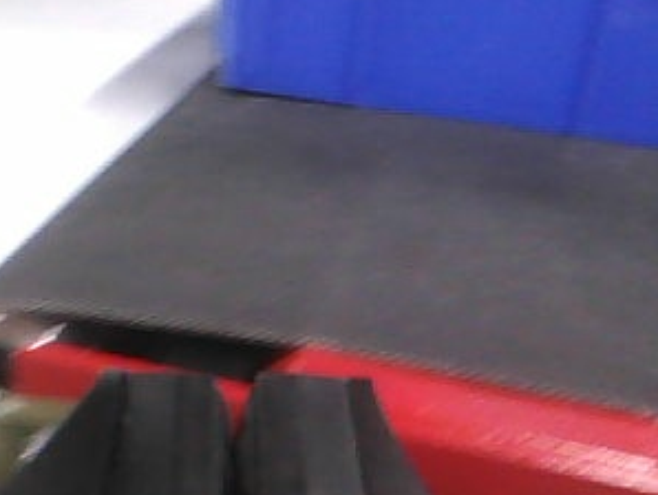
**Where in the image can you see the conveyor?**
(x=482, y=253)

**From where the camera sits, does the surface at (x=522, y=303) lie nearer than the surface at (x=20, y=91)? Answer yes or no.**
yes

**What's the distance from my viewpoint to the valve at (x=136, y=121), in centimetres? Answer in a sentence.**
No valve in view, so I can't say.

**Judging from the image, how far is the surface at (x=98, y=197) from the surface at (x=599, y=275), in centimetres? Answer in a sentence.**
The surface at (x=98, y=197) and the surface at (x=599, y=275) sit about 24.2 cm from each other.

